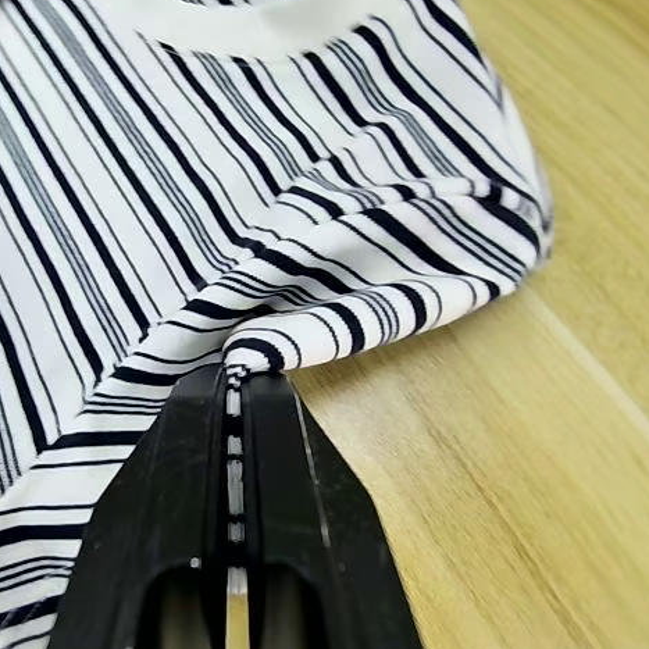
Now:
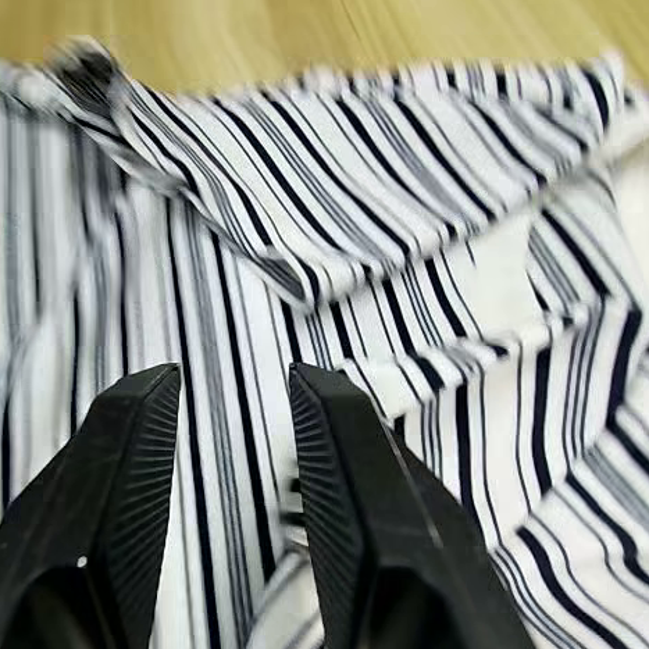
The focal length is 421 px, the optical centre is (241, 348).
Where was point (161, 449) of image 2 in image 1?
on the gripper
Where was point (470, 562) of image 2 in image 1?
on the gripper
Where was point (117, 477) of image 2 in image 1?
on the gripper
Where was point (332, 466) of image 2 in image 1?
on the gripper
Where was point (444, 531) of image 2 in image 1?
on the gripper
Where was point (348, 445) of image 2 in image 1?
on the gripper
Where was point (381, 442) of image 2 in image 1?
on the gripper
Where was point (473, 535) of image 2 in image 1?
on the gripper
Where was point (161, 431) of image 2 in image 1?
on the gripper
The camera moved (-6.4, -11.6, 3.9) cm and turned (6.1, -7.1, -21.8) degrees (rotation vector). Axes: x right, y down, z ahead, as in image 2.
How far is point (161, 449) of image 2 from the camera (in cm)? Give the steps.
In image 1: it moves with the camera, so can't triangulate
Depth by eye ≈ 8.1 cm
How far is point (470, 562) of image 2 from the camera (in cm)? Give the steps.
In image 1: it moves with the camera, so can't triangulate
Depth by eye ≈ 5.3 cm
